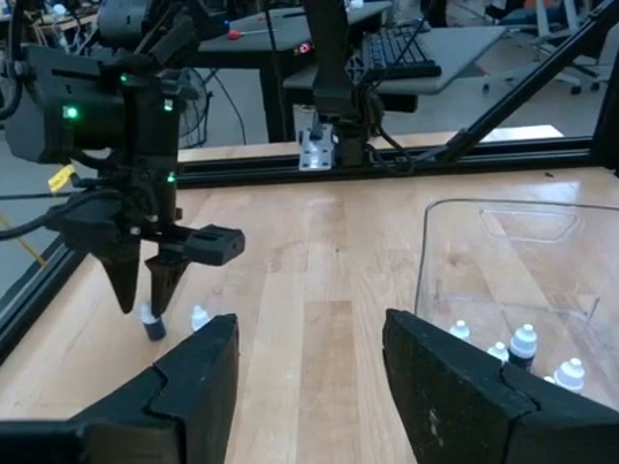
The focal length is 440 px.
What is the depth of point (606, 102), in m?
0.604
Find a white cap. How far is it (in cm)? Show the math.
Location: (525, 338)
Edge pixels: (521, 356), (525, 324)
Size in the image = sqrt((525 - 521)**2 + (356 - 324)**2) = 32 px
Real size ~ 2.5 cm
Distance from the camera = focal length * real size / size in the image = 440 * 2.5 / 32 = 34.4 cm
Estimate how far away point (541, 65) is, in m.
0.581
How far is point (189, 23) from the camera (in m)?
0.333
